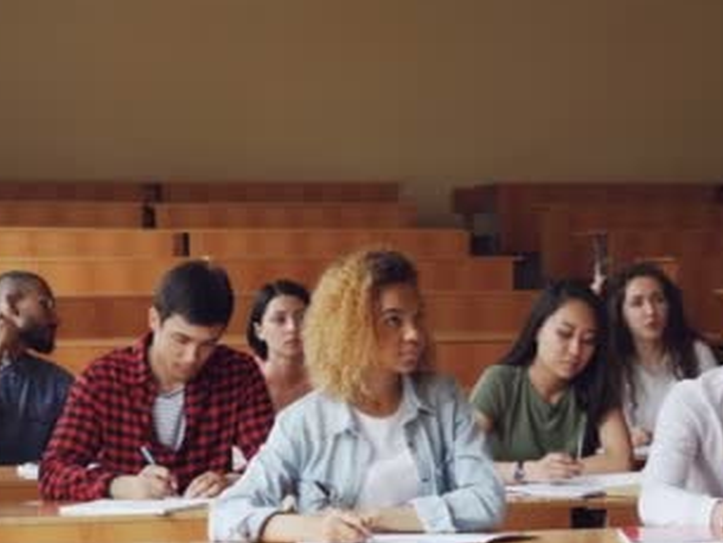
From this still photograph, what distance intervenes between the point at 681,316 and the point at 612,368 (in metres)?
0.39

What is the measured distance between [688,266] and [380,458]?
465cm

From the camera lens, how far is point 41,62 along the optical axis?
1164cm

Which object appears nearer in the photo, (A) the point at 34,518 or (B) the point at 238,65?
(A) the point at 34,518

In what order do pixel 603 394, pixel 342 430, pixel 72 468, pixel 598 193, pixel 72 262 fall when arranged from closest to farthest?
pixel 342 430 → pixel 72 468 → pixel 603 394 → pixel 72 262 → pixel 598 193

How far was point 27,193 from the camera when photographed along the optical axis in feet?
36.0

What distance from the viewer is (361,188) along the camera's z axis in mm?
11291

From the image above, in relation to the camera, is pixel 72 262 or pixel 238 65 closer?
pixel 72 262

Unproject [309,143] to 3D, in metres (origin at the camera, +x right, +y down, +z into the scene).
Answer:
(-0.29, -0.72, 11.95)

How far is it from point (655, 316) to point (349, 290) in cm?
231

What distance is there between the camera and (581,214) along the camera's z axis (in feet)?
32.0

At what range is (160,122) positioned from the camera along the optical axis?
38.7 feet

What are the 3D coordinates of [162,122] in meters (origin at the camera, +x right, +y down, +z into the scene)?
(-1.09, -0.82, 11.80)

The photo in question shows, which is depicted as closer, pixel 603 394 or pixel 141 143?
pixel 603 394

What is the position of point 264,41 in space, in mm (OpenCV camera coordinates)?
(-537, -1275, 11882)

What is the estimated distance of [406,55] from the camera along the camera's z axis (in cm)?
1203

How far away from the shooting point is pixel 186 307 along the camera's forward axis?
4.42 metres

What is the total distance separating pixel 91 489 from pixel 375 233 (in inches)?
187

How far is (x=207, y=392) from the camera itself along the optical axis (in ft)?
15.1

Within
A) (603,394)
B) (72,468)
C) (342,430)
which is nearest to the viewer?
(342,430)

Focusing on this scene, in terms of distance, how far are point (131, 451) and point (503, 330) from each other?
3092 millimetres

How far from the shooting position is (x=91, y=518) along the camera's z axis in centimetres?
391

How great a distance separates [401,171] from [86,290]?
14.1 feet
